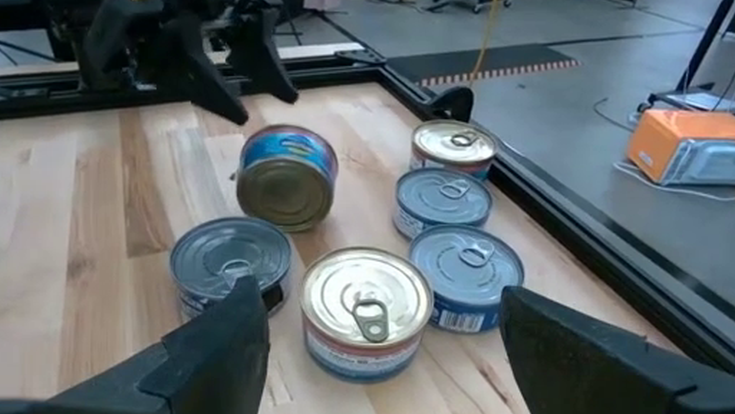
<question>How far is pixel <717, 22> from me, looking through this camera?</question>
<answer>280.8 cm.</answer>
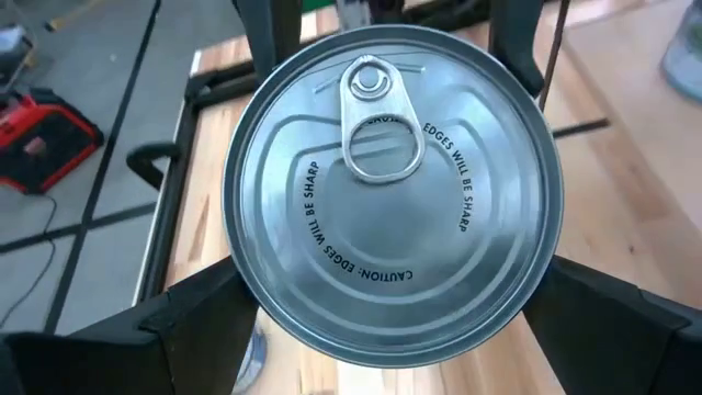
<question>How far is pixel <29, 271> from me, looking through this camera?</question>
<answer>183.4 cm.</answer>
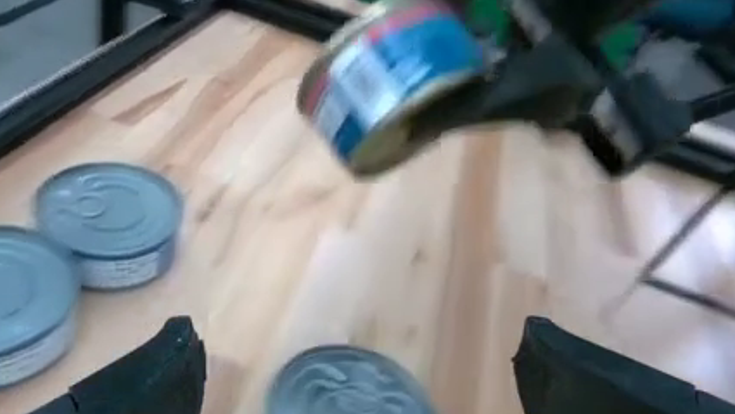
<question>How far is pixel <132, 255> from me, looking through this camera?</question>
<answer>31.5 cm.</answer>
